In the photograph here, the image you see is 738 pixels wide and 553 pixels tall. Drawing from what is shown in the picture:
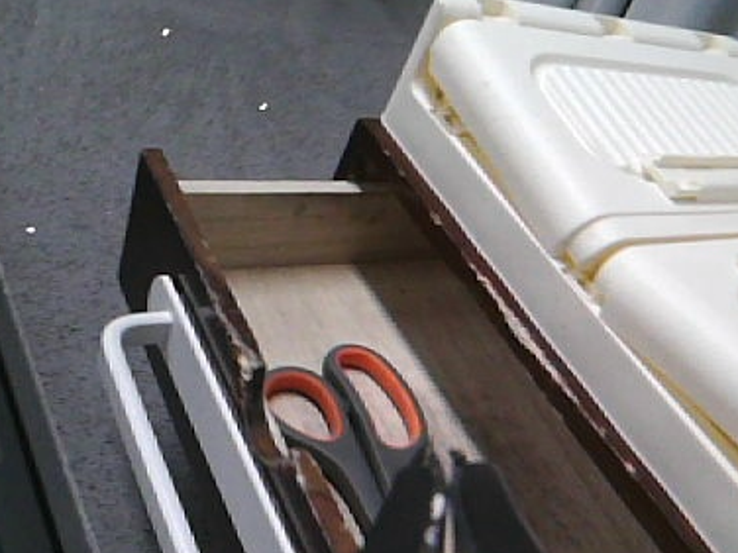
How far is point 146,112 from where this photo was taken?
785mm

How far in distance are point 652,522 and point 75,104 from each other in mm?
580

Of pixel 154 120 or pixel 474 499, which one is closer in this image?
pixel 474 499

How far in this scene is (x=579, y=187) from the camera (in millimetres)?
372

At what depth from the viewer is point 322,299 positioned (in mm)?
496

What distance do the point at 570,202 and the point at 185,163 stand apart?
438mm

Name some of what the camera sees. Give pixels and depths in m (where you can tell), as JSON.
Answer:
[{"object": "white ribbed box", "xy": [701, 257], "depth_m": 0.354}, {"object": "white bar handle", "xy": [173, 493]}, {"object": "scissors", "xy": [344, 414], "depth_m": 0.427}, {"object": "drawer", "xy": [409, 304], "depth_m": 0.515}]

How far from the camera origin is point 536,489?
0.43 metres

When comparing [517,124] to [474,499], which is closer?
[474,499]

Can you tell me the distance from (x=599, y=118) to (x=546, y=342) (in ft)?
0.37

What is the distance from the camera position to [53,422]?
527mm

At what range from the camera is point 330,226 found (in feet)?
1.64

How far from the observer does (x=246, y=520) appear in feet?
1.11

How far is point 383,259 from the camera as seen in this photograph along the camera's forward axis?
0.53 metres

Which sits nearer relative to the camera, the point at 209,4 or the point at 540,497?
the point at 540,497

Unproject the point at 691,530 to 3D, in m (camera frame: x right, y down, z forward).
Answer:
(0.109, 0.086, 0.318)

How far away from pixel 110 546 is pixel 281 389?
0.412 ft

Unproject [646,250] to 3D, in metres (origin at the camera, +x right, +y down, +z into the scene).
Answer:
(0.102, -0.010, 0.346)
